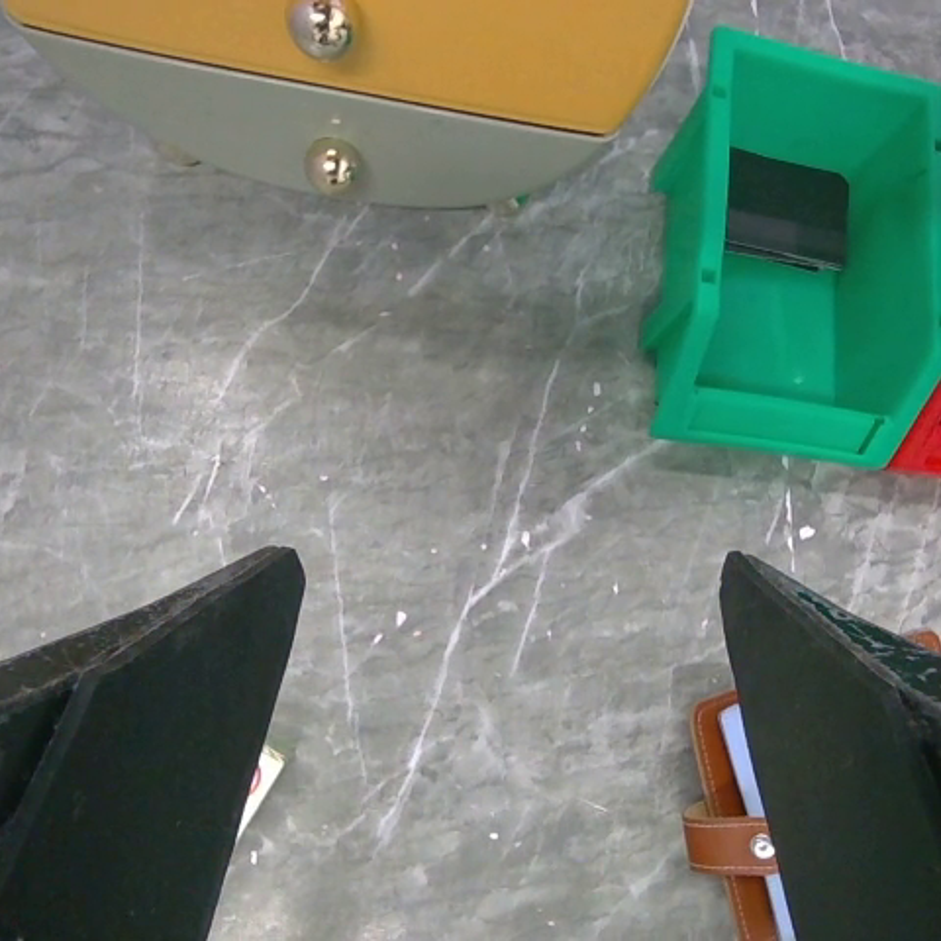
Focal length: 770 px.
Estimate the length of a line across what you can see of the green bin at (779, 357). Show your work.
Physical size ≈ 18.6 cm
Edges: (789, 454), (818, 53)
Apparent size = √((818 - 789)² + (454 - 53)²) = 402 px
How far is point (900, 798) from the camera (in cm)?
8.3
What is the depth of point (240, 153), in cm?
31.9
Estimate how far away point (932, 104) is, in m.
0.359
